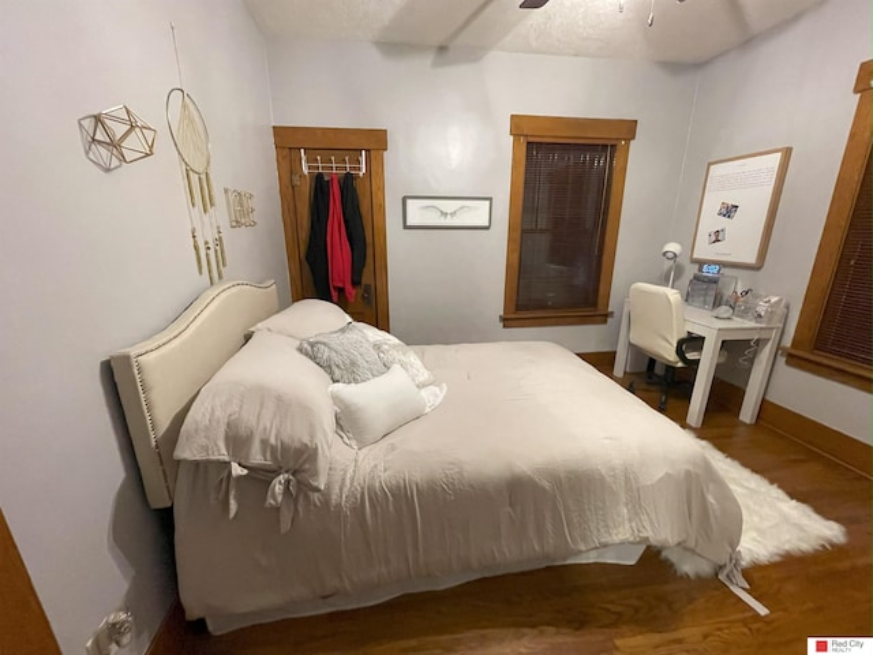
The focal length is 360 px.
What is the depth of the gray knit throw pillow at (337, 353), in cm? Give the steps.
Endpoints: (298, 346), (387, 369)
Real span ≈ 40.6 cm
Span in the image = √((387 - 298)² + (369 - 346)²) = 92 px
Distance = focal length · real span / span in the image = 360 · 40.6 / 92 = 158.9 cm
